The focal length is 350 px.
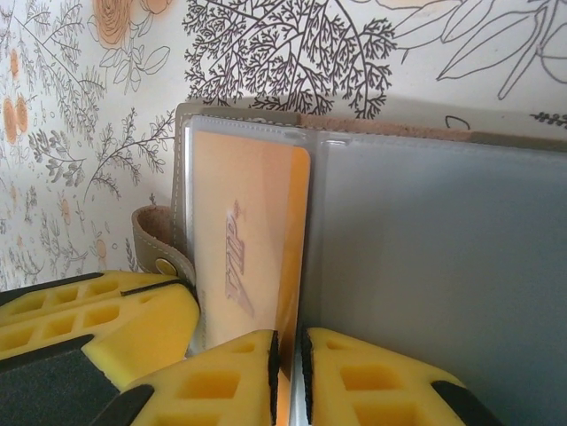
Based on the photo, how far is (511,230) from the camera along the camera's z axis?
6.2 cm

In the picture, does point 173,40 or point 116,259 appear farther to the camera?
point 116,259

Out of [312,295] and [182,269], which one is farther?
[182,269]

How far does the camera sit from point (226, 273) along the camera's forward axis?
0.113 meters

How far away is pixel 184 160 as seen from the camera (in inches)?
4.71

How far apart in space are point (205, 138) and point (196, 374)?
0.231 feet

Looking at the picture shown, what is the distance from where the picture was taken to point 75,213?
0.221 metres

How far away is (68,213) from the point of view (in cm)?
23.0

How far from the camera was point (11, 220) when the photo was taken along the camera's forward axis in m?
0.339

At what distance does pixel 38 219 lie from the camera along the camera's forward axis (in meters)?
0.279

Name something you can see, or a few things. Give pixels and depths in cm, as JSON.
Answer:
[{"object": "credit card", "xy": [248, 231], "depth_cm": 10.3}]

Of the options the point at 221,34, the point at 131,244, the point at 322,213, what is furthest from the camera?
the point at 131,244

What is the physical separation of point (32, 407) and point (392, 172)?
108 millimetres

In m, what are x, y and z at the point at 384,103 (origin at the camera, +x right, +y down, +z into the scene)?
(0.023, -0.025, 0.080)

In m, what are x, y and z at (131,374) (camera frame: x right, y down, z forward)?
(-0.045, 0.048, 0.101)

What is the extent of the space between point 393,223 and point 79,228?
0.698 ft

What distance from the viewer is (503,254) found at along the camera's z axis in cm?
6.3

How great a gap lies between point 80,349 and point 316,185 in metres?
0.077
